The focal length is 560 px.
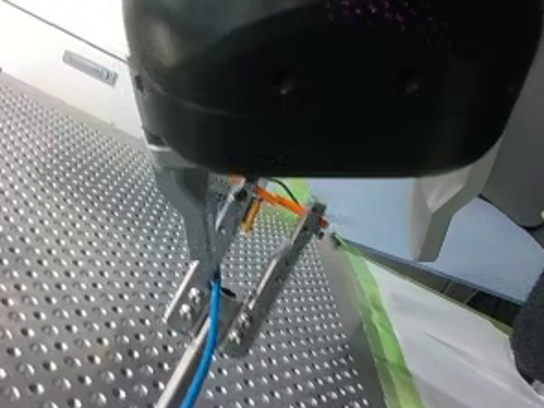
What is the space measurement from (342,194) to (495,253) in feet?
1.038

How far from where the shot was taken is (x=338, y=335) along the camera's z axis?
0.526 metres

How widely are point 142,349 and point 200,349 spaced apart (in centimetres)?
17.0

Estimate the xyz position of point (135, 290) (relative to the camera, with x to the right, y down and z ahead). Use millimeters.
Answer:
(-102, 65, 416)

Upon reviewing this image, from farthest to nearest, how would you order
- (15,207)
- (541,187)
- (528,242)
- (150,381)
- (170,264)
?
(541,187) > (528,242) > (170,264) > (15,207) > (150,381)

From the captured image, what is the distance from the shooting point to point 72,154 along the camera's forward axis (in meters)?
0.620

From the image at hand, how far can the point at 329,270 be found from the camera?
697 millimetres

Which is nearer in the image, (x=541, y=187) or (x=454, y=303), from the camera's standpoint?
(x=454, y=303)

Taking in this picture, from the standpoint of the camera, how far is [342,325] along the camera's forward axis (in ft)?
1.804

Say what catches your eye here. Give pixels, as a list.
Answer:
- cable (207, 357)

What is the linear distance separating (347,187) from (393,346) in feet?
1.839

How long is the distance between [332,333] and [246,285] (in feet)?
0.306

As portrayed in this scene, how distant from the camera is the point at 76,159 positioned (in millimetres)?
611

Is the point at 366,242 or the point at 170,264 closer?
the point at 170,264

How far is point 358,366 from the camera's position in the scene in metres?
0.487

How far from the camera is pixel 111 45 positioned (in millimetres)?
1226

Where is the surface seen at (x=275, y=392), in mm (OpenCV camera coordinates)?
(3, 130, 385)

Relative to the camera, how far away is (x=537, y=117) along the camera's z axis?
1335 mm
